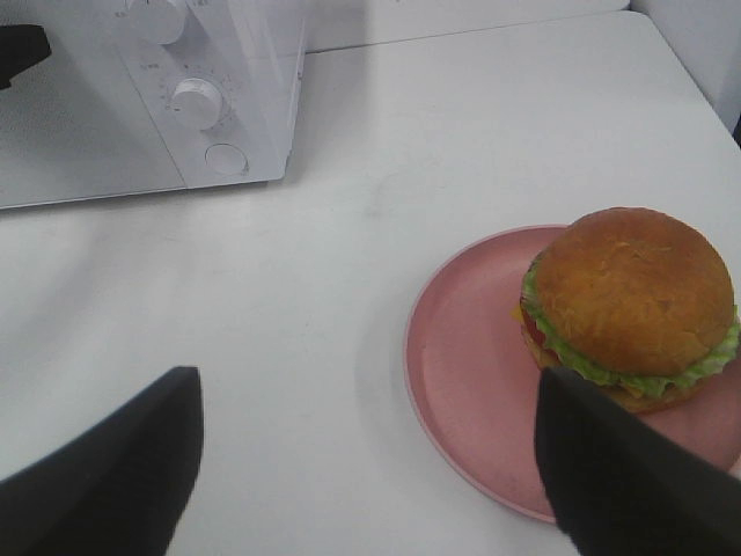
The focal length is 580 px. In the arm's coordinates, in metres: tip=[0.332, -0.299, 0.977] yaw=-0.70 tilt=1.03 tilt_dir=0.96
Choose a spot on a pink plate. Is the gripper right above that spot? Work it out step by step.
Pink plate: pixel (463, 383)
Spot straight below the gripper: below the picture
Gap right in the picture ≈ 0.033 m
Gap up in the picture ≈ 0.117 m
Picture right, in the arm's axes = (cos(yaw), sin(yaw)) = (cos(-0.70), sin(-0.70)) = (0.765, -0.644)
Picture up, in the arm's axes = (-sin(yaw), cos(yaw)) = (0.644, 0.765)
Move = gap right × picture right + gap up × picture up = 0.033 × (0.765, -0.644) + 0.117 × (0.644, 0.765) = (0.101, 0.068) m
Target = tip + move = (0.332, -0.299) + (0.101, 0.068) = (0.433, -0.231) m
Length of the move = √(0.101² + 0.068²) = 0.122 m
Lined up (within 0.02 m)? 0.122 ≥ 0.02, so no
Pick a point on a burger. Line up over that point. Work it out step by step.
Burger: pixel (632, 304)
Spot straight below the gripper: below the picture
Gap right in the picture ≈ 0.119 m
Gap up in the picture ≈ 0.115 m
Picture right, in the arm's axes = (cos(yaw), sin(yaw)) = (cos(-0.70), sin(-0.70)) = (0.765, -0.644)
Picture up, in the arm's axes = (-sin(yaw), cos(yaw)) = (0.644, 0.765)
Move = gap right × picture right + gap up × picture up = 0.119 × (0.765, -0.644) + 0.115 × (0.644, 0.765) = (0.165, 0.011) m
Target = tip + move = (0.332, -0.299) + (0.165, 0.011) = (0.497, -0.288) m
Length of the move = √(0.165² + 0.011²) = 0.165 m
Already lined up (within 0.02 m)? 0.165 ≥ 0.02, so no
